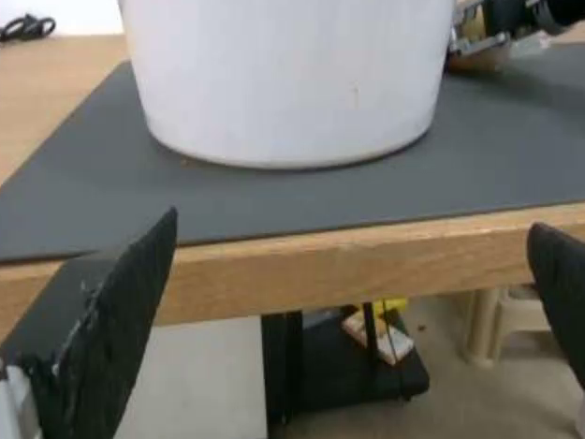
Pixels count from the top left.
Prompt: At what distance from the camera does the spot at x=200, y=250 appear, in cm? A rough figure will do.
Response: 20

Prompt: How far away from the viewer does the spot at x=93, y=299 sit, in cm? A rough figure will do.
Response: 9

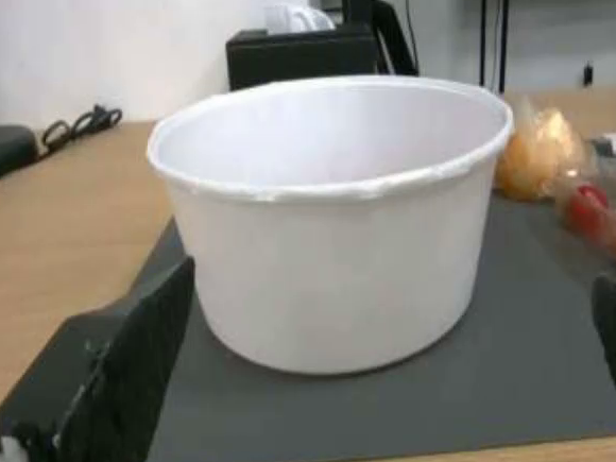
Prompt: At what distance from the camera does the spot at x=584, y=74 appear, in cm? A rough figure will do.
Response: 285

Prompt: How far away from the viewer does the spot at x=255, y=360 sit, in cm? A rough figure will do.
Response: 31

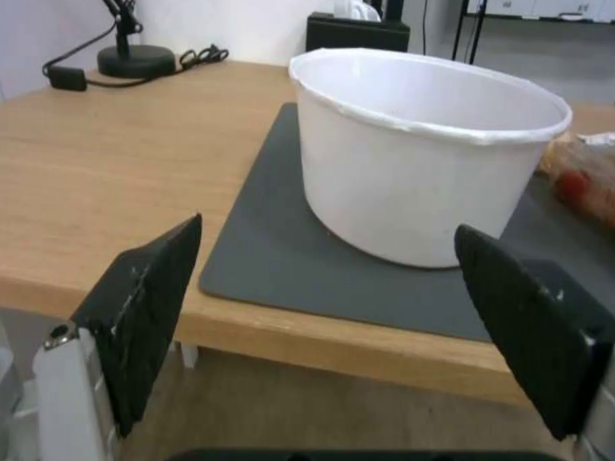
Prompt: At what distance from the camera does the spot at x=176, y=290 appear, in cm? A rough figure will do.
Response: 11

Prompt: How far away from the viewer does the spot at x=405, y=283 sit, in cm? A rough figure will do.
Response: 26

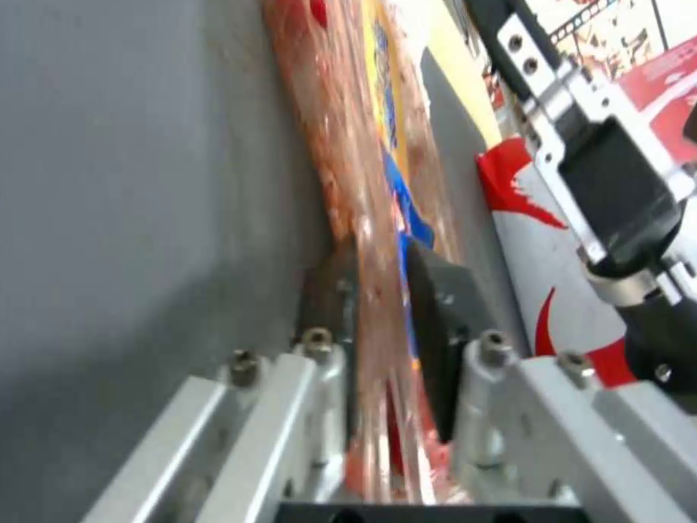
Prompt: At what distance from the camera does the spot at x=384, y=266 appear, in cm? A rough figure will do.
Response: 12

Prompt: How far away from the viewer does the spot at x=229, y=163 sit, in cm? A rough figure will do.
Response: 13

